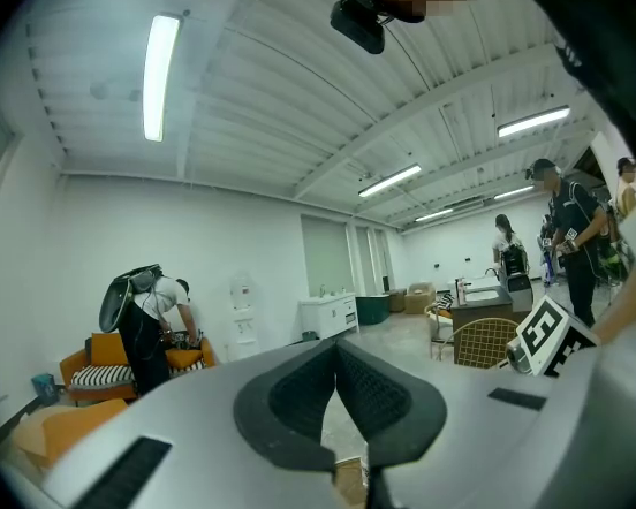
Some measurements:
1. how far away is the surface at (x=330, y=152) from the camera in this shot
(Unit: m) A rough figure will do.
2.3 m.
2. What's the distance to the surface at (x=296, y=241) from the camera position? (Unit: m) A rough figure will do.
3.3 m.
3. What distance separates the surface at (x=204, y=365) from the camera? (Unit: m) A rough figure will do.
1.5 m.
